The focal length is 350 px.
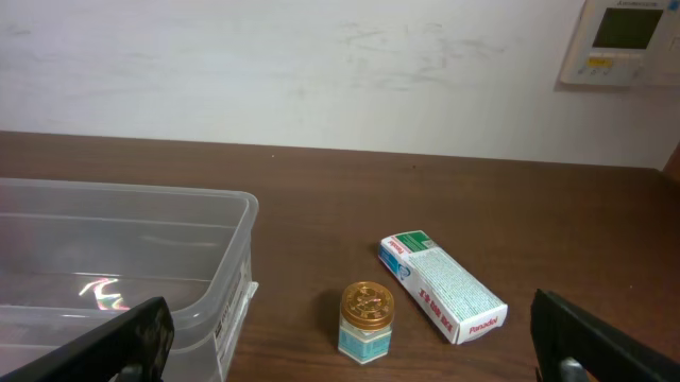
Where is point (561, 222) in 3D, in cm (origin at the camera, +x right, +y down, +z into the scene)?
(29.8, 4.3, 45.3)

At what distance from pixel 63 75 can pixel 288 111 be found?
0.387 meters

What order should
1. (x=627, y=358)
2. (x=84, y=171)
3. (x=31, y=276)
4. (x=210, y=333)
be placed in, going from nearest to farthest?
(x=627, y=358), (x=210, y=333), (x=31, y=276), (x=84, y=171)

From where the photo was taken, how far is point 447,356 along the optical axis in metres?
0.274

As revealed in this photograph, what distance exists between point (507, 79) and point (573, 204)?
21.8 cm

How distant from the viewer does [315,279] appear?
1.122ft

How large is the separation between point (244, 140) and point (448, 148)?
1.207ft

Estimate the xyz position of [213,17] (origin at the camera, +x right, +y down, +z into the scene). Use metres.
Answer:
(-0.190, -0.264, 0.524)

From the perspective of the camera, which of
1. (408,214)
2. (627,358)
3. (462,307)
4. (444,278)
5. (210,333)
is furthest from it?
(408,214)

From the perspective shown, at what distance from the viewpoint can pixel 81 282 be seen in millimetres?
320

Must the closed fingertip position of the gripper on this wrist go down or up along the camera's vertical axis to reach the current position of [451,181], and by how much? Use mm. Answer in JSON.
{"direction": "up", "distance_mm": 47}

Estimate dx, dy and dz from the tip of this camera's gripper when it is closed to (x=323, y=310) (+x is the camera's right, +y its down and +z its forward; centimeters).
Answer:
(-1.2, 7.3, 21.4)

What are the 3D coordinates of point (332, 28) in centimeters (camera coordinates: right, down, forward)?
(-0.7, -24.8, 52.5)

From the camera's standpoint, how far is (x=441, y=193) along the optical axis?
0.506 m

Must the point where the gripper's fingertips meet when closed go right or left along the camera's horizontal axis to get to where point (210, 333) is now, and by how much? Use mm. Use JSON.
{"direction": "left", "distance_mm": 72}

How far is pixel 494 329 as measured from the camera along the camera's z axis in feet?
0.979

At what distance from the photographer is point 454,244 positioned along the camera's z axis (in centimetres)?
40.1

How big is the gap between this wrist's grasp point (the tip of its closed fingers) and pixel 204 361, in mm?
154

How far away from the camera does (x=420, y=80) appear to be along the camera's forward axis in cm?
55.9

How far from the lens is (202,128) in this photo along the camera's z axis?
24.36 inches

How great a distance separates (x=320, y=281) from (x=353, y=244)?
69 millimetres

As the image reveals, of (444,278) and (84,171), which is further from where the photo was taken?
(84,171)

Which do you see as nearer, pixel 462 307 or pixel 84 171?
pixel 462 307

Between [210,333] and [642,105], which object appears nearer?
[210,333]

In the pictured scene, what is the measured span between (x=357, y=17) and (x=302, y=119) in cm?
18.5

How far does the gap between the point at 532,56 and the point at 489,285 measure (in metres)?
0.388

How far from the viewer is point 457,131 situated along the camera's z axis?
0.601 meters
